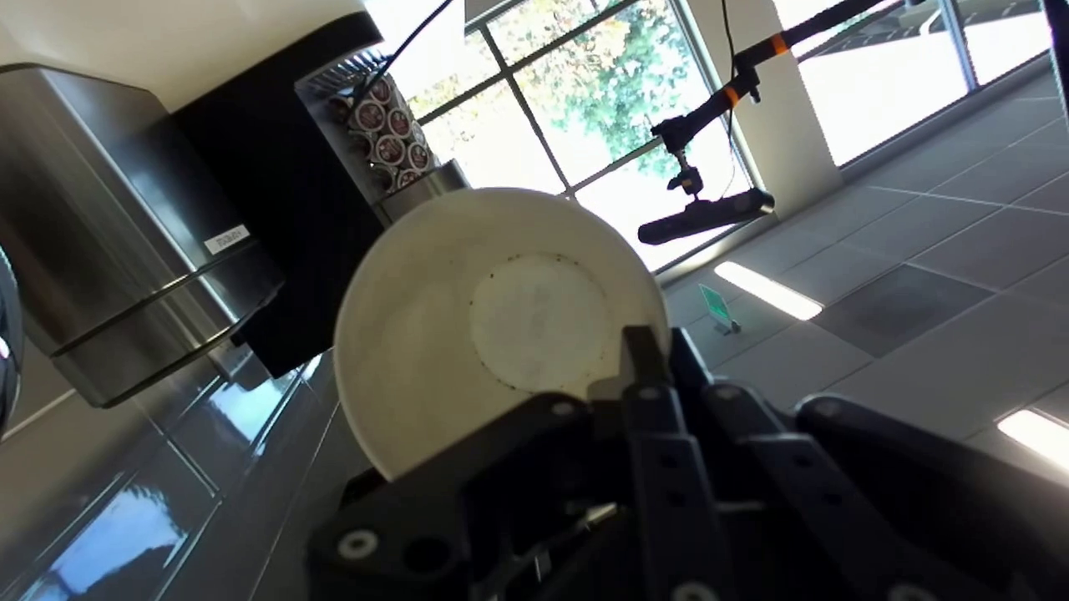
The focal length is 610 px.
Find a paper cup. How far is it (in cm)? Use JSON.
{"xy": [518, 325], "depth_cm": 20.3}
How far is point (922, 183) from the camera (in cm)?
359.2
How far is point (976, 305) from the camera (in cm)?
260.7
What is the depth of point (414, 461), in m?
0.183
